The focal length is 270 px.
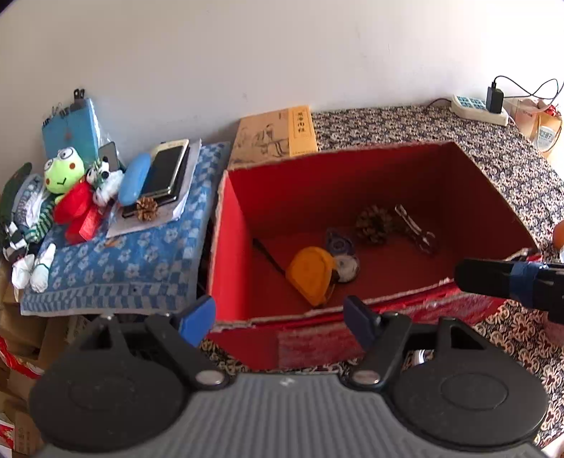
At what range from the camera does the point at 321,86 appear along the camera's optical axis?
0.58 m

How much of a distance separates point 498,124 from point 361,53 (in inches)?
15.89

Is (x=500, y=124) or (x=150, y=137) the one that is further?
(x=150, y=137)

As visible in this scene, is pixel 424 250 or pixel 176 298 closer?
pixel 424 250

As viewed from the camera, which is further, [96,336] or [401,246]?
[401,246]

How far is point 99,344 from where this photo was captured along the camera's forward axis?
0.07 metres

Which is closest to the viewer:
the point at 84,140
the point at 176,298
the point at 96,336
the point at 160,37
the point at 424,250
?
the point at 96,336

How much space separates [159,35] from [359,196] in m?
0.58

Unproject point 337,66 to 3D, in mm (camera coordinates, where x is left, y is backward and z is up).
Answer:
(-128, -539, 388)

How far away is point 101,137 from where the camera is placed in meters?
0.58

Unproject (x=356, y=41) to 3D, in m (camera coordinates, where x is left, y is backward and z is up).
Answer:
(-0.167, -0.485, 0.437)

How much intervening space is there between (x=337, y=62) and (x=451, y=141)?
398mm

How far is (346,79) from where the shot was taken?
1.841ft

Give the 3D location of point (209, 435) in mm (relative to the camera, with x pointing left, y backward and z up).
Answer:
(15, -39, -40)

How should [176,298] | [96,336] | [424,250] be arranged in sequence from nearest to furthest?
1. [96,336]
2. [424,250]
3. [176,298]

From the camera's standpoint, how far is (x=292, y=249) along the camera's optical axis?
13.87 inches

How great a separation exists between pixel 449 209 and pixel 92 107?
2.718 feet

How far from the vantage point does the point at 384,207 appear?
33.9 cm

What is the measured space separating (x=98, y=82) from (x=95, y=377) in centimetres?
77.1

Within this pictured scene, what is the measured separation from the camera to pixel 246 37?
48.5cm

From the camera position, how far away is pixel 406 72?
532 mm

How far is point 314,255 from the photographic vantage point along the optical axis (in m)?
0.29

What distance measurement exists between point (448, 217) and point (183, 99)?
0.64m
